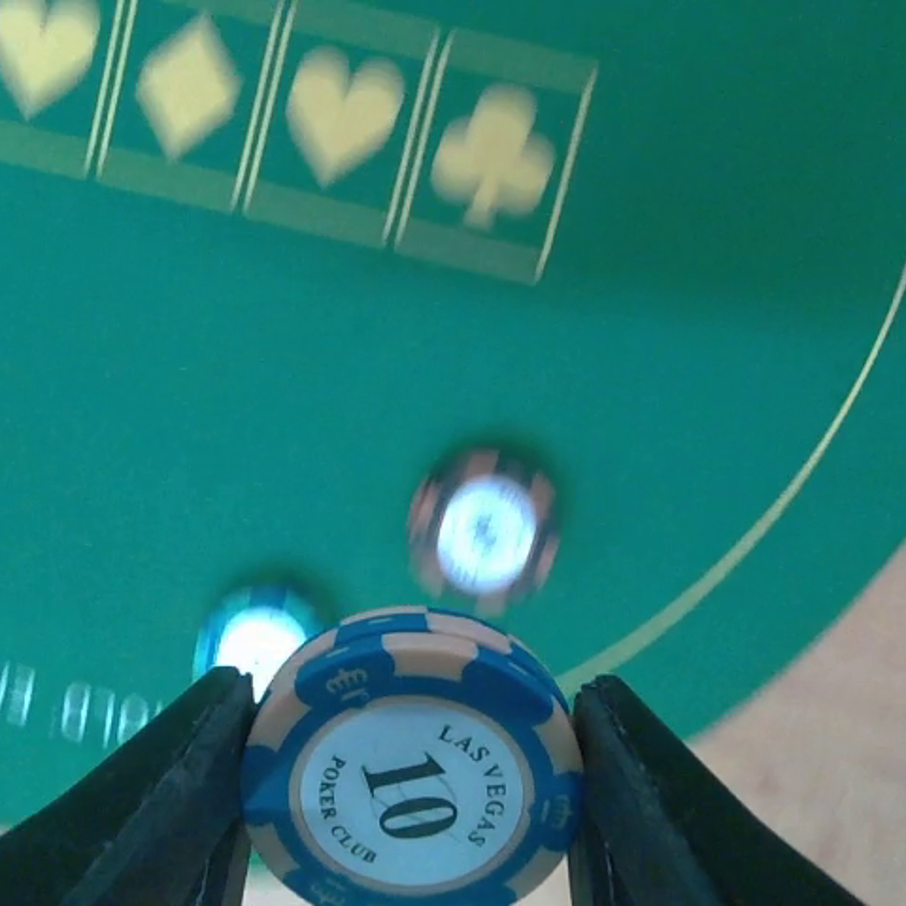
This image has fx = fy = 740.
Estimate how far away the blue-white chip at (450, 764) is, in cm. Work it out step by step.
True size ≈ 4.0 cm
Endpoints: (244, 764), (580, 764)
Size in pixels = 580 - 244 = 336 px
Depth = focal length · true size / size in pixels = 740 · 4.0 / 336 = 8.8 cm
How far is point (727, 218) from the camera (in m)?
0.208
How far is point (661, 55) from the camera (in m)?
0.204
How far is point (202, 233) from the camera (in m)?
0.216
